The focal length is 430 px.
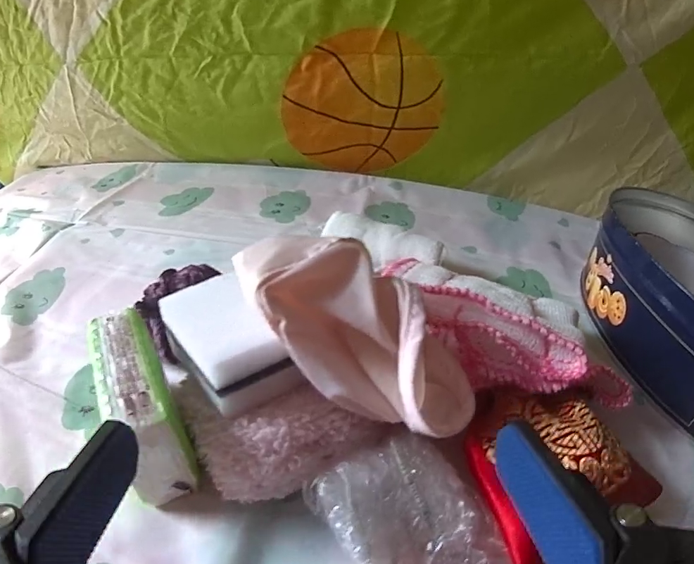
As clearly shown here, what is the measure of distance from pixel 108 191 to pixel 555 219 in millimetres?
464

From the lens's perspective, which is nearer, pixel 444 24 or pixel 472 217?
pixel 444 24

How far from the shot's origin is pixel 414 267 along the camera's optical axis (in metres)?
0.223

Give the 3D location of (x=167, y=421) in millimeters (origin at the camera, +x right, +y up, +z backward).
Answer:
(-58, -45, -125)

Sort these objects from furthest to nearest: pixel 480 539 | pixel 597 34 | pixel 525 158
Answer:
1. pixel 525 158
2. pixel 597 34
3. pixel 480 539

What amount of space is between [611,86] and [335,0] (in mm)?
266

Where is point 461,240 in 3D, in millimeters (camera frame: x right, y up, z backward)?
(95, 35, -349)

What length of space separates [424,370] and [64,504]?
11.6cm

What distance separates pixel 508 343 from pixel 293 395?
0.086 metres

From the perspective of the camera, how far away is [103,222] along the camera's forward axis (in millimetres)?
341

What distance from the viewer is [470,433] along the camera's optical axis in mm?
163

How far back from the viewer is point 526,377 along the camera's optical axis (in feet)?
0.531

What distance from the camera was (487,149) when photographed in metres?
0.396

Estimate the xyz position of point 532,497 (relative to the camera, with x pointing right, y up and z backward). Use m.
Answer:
(0.045, -0.050, -0.086)

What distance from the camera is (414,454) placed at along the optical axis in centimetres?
15.1

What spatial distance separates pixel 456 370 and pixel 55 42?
1.658 feet

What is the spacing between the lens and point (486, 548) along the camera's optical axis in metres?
0.125

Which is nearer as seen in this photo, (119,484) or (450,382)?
(119,484)

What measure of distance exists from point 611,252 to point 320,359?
0.719 feet

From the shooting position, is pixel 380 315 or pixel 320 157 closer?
pixel 380 315

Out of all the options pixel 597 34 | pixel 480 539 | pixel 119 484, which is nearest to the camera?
pixel 119 484

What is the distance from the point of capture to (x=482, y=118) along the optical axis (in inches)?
14.59

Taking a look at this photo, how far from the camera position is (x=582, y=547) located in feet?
0.203
